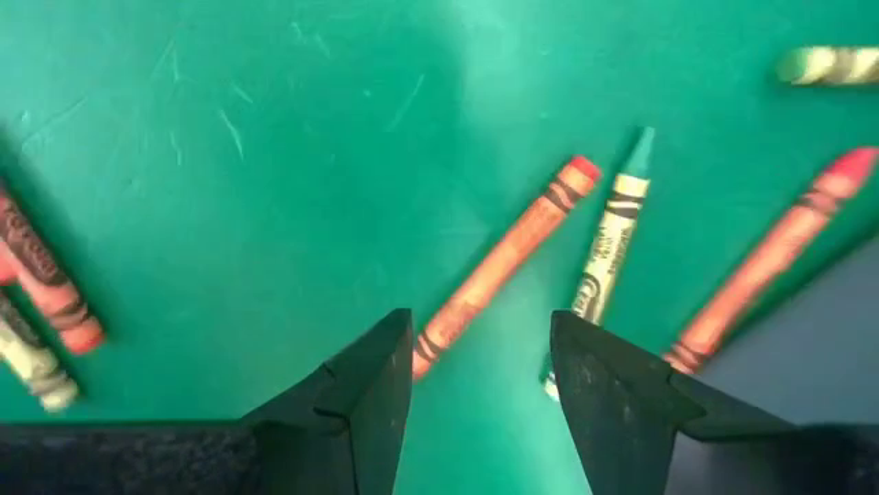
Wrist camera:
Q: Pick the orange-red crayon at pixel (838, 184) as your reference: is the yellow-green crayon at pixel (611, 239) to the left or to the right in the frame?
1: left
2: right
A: 1
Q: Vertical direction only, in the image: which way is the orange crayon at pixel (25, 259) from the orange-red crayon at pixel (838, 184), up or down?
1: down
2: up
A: 1
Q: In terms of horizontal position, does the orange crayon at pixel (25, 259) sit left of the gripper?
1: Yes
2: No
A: 1
